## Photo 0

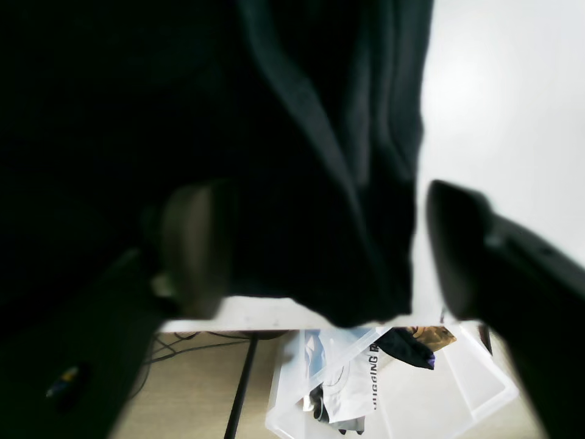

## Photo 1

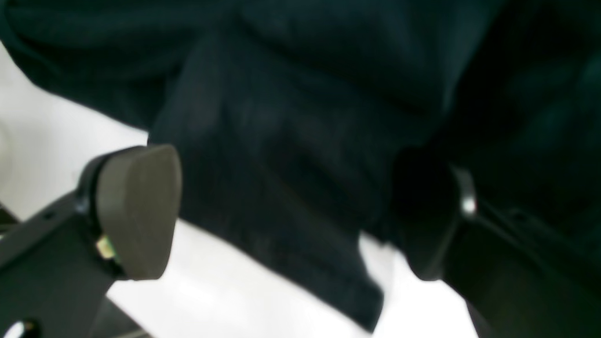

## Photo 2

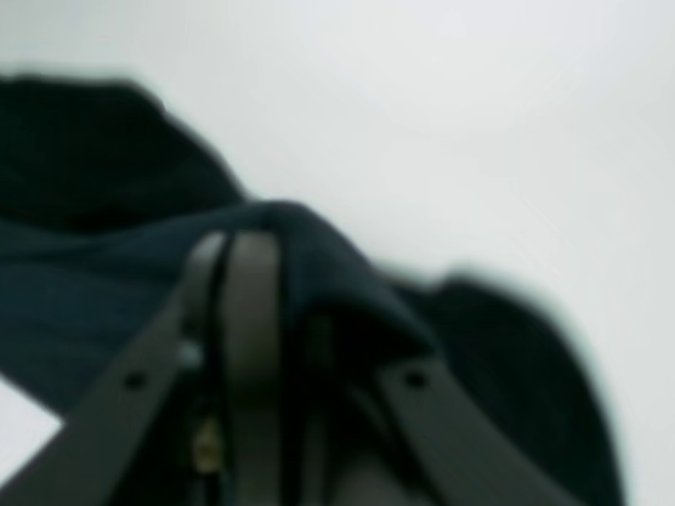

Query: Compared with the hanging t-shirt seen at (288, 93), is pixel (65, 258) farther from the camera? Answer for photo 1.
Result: nope
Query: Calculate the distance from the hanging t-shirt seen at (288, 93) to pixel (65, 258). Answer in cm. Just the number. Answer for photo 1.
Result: 14.4
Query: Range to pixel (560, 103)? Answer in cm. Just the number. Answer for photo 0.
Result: 12.6
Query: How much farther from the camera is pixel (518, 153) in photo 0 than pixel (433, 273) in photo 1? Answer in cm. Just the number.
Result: 5.3
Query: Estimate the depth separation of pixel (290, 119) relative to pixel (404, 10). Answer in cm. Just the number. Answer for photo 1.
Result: 3.1
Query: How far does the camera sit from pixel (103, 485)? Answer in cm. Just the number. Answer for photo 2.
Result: 6.2
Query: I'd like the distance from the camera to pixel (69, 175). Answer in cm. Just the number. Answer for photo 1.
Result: 36.3
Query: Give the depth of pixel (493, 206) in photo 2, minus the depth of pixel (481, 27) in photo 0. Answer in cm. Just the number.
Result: 26.6
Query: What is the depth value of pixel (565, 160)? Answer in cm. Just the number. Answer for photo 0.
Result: 13.4
